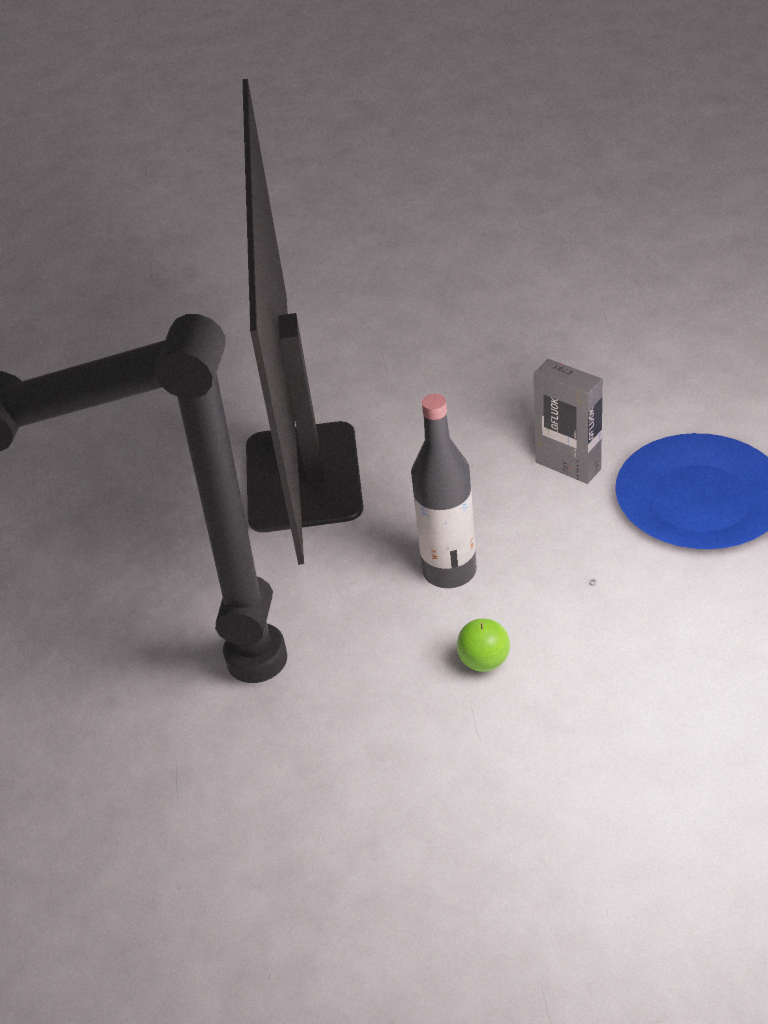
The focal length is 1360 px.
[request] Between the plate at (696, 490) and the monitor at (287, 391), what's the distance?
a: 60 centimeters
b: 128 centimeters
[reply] a
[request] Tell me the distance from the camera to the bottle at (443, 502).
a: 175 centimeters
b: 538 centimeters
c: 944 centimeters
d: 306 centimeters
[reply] a
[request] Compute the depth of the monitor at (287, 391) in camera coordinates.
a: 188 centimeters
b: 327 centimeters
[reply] a
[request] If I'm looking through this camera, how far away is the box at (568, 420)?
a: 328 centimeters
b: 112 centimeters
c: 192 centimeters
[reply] c
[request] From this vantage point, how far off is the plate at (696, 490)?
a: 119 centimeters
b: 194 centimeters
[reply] b
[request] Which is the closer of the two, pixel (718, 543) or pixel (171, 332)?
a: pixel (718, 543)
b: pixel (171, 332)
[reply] b
